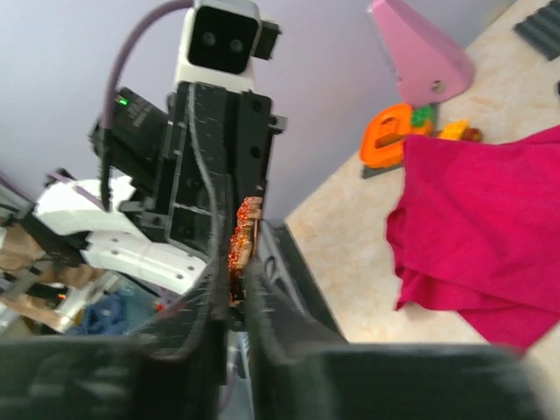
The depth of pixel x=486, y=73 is 64.9 cm.
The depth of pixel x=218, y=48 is 24.2 cm.
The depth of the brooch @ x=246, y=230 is 14.8 cm.
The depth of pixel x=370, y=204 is 64.6 cm.
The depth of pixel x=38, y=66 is 61.8 cm.
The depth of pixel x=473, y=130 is 55.5 cm.
